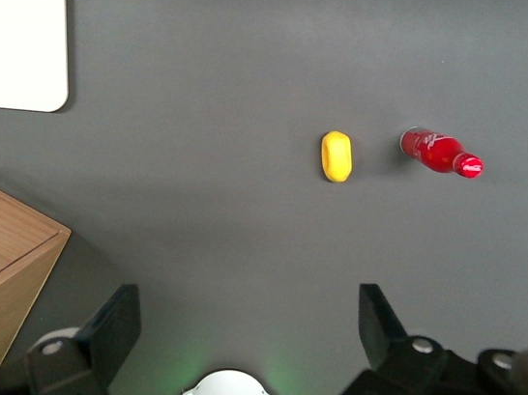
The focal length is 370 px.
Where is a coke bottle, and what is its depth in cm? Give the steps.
Pixel: (439, 153)
Opposite edges: (436, 171), (448, 136)
Span in the image = √((448 - 436)² + (171 - 136)²) = 37 px
Actual span ≈ 5.1 cm
Distance = focal length × actual span / span in the image = 370 × 5.1 / 37 = 51.0 cm
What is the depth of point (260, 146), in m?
0.613
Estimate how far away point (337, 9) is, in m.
0.569
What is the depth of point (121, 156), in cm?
61.6
